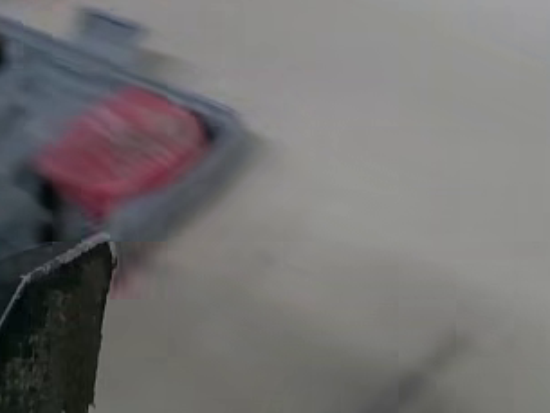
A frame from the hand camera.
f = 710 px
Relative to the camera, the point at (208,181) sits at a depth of 27.6 centimeters.
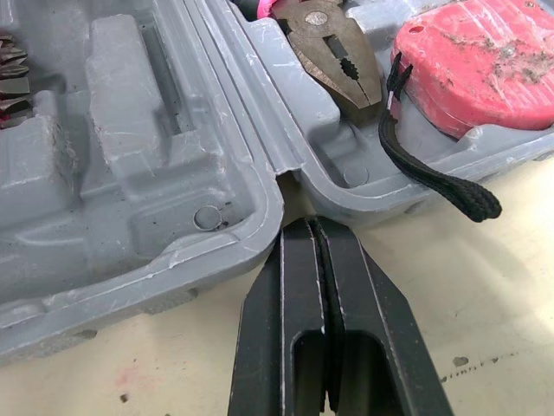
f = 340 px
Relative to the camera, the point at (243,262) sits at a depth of 7.4 centimeters.
